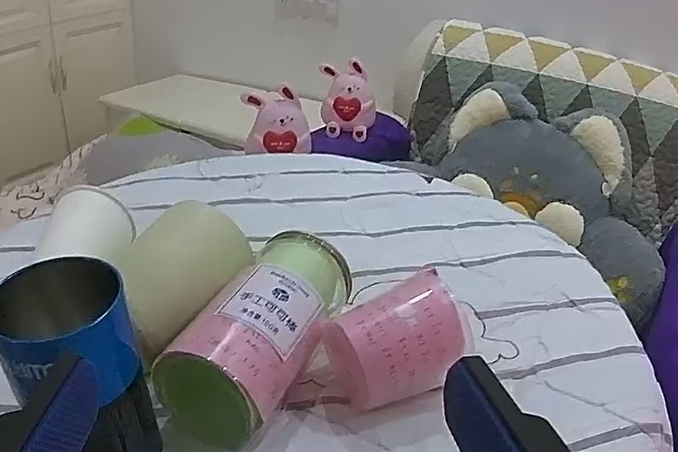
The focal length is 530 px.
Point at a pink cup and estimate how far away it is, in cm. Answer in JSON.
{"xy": [394, 347], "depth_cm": 26.8}
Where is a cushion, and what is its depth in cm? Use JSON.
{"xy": [663, 112], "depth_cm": 81.1}
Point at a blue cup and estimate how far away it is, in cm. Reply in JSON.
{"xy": [62, 304], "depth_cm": 24.4}
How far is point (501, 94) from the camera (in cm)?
96.0
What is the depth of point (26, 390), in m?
0.20
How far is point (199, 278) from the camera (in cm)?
32.4
